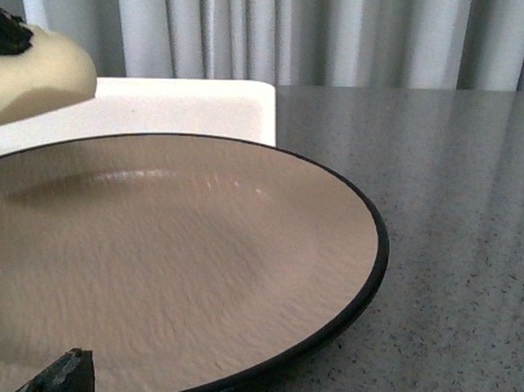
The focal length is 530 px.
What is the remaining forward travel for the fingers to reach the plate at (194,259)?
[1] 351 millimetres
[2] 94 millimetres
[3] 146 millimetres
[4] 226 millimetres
3
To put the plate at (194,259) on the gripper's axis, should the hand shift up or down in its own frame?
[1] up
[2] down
2
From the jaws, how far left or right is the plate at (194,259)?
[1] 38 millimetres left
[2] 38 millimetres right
1
